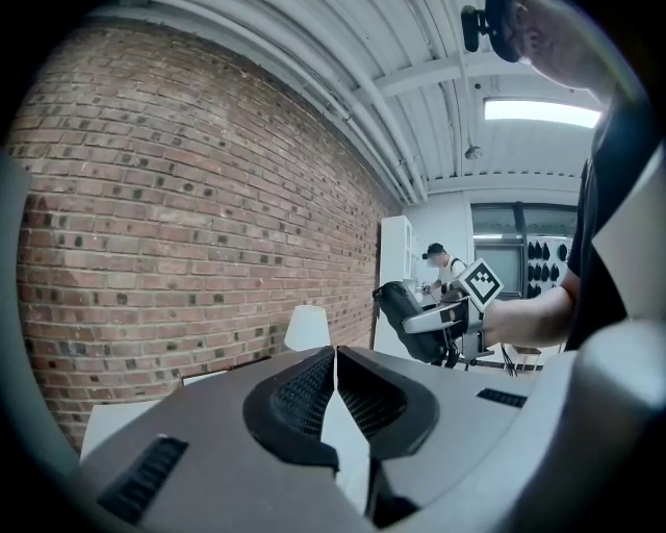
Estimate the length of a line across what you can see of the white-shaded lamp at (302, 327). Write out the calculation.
Real size ≈ 17.5 cm
Opposite edges: (288, 327), (327, 327)
Size in the image = 327 - 288 = 39 px
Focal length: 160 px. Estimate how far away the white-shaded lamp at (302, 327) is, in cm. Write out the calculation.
Depth = focal length * real size / size in the image = 160 * 17.5 / 39 = 71.8 cm
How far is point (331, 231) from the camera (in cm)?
110.6
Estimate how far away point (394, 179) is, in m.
1.859
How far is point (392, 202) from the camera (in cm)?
224.9
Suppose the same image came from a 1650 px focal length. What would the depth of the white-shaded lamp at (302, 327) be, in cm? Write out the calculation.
Depth = focal length * real size / size in the image = 1650 * 17.5 / 39 = 740.4 cm
